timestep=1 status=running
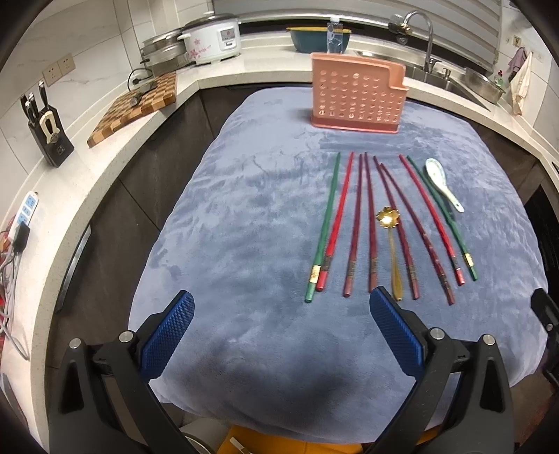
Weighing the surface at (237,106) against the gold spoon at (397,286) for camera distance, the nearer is the gold spoon at (397,286).
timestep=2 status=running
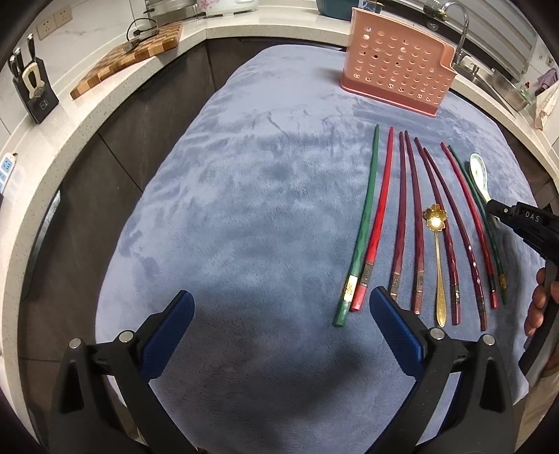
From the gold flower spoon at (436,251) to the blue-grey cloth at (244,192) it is 7.5 inches.
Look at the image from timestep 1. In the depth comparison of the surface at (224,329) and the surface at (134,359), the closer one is the surface at (134,359).
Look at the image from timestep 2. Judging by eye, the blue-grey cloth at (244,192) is 7.3 inches from the camera.
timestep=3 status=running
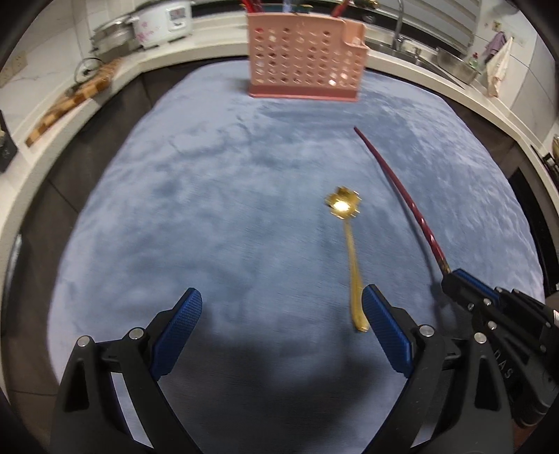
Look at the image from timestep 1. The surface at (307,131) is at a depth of 14.8 inches.
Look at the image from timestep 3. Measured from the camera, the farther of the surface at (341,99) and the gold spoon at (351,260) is the surface at (341,99).
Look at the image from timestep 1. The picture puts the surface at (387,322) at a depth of 3.5 inches.
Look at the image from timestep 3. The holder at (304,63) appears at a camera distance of 9.6 inches.
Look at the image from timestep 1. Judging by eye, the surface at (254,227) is 10.1 inches from the camera.
